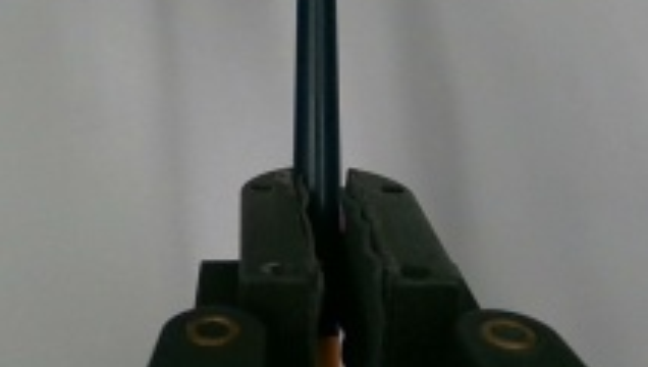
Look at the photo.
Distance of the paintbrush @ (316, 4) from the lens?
10 cm
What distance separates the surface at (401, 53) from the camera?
23 cm
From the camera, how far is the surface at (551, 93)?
22 cm
